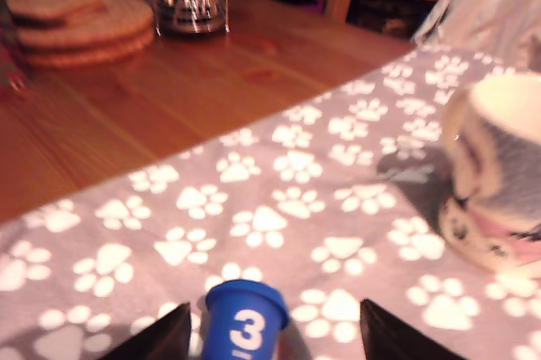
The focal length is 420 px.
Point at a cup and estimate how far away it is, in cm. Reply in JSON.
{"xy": [505, 175], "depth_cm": 19.2}
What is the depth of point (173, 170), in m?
0.290
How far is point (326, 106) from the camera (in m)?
0.369
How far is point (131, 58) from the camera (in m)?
0.454
